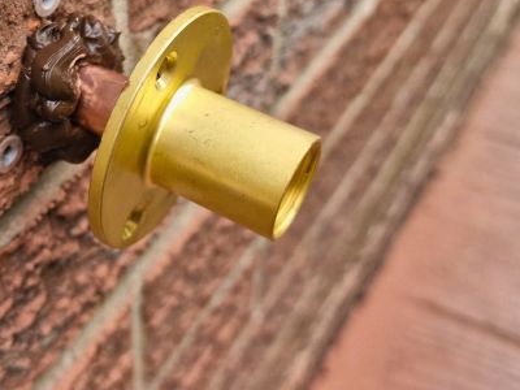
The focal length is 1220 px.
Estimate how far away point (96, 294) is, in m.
0.363
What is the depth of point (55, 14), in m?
0.282
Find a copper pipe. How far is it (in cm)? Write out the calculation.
Location: (98, 96)
Edge pixels: (90, 130), (103, 68)
Span in the image = √((103 − 90)² + (130 − 68)²) = 63 px
Actual span ≈ 1.4 cm
Distance = focal length × actual span / span in the image = 1220 × 1.4 / 63 = 27.1 cm
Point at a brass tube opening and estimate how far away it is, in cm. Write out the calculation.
Location: (297, 191)
Edge pixels: (274, 239), (319, 142)
Span in the image = √((319 − 274)² + (239 − 142)²) = 107 px
Actual span ≈ 2.5 cm
Distance = focal length × actual span / span in the image = 1220 × 2.5 / 107 = 28.5 cm
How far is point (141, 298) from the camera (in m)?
0.396
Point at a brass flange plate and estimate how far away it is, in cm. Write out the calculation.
Location: (139, 124)
Edge pixels: (100, 238), (204, 9)
Span in the image = √((204 − 100)² + (238 − 9)²) = 252 px
Actual span ≈ 5.6 cm
Distance = focal length × actual span / span in the image = 1220 × 5.6 / 252 = 27.1 cm
